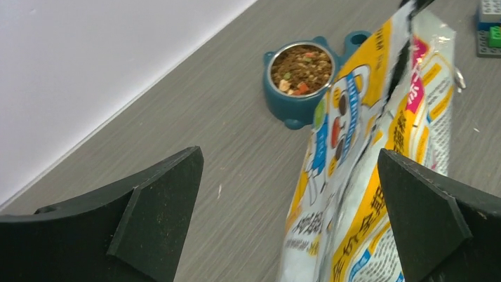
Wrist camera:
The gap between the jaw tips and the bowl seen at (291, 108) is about 37.2 cm.
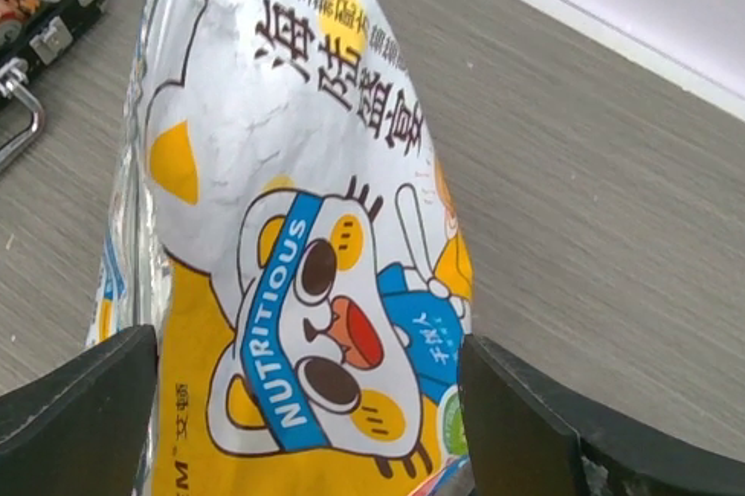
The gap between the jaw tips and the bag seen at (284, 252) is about 9.0 cm.
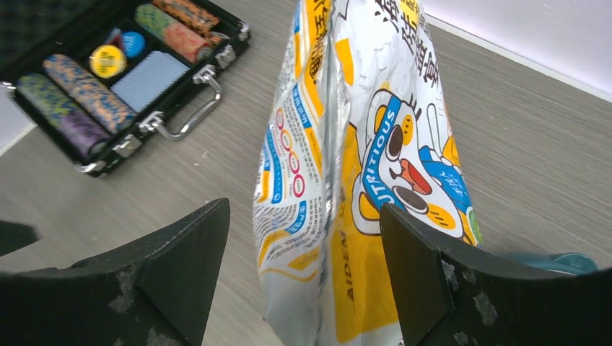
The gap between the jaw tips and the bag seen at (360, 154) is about 5.6 cm.
